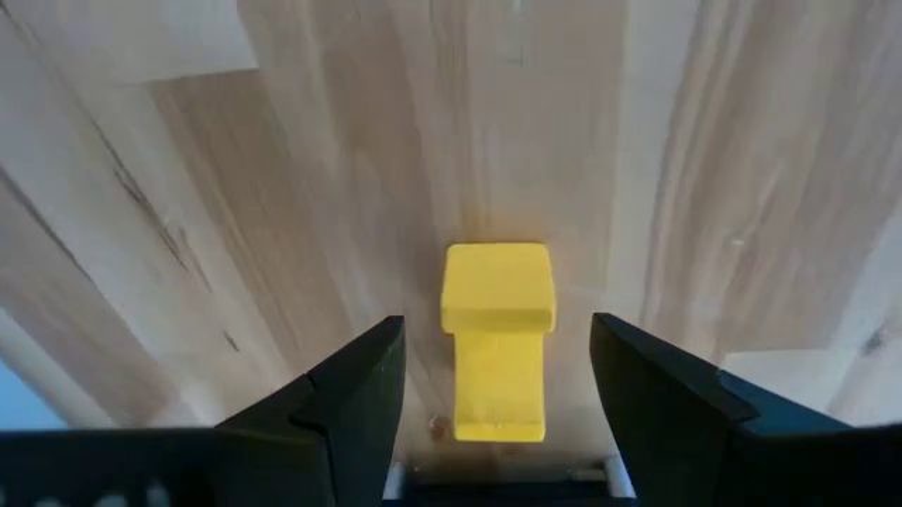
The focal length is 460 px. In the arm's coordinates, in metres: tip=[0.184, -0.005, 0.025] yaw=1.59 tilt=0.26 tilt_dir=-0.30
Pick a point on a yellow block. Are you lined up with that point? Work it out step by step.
Yellow block: pixel (499, 286)
Going straight down, the gripper lands at: (504, 255)
Offset right in the picture ≈ -0.001 m
Offset up in the picture ≈ -0.005 m
Picture right, in the arm's axes = (cos(yaw), sin(yaw)) = (cos(1.59), sin(1.59)) = (-0.019, 1.000)
Picture up, in the arm's axes = (-sin(yaw), cos(yaw)) = (-1.000, -0.019)
Move = offset right × picture right + offset up × picture up = -0.001 × (-0.019, 1.000) + (-0.005) × (-1.000, -0.019) = (0.005, -0.001) m
Goal = tip + move = (0.184, -0.005) + (0.005, -0.001) = (0.189, -0.006) m
Distance to move = √(0.005² + (-0.001)²) = 0.005 m
Lined up (within 0.02 m)? 0.005 < 0.02, so yes
